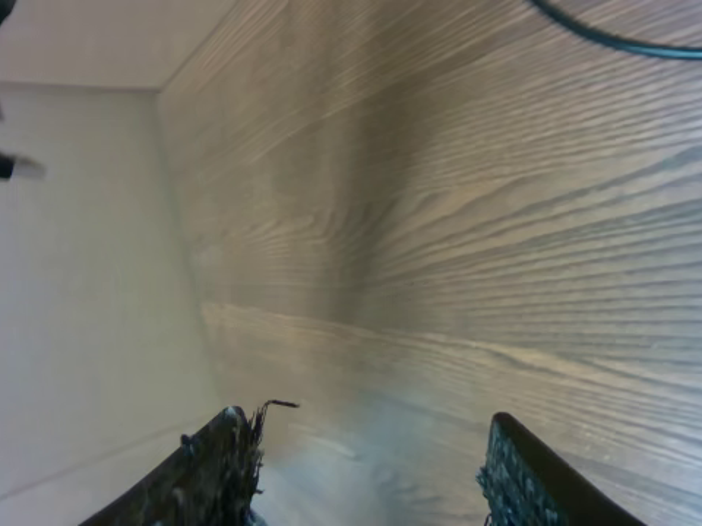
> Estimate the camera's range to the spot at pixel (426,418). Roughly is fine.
about 44 centimeters
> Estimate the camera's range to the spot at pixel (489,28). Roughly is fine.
about 30 centimeters
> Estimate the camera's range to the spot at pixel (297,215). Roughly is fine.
about 55 centimeters
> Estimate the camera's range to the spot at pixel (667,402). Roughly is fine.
about 26 centimeters
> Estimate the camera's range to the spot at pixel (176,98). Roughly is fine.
about 78 centimeters
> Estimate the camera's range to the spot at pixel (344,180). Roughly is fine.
about 46 centimeters
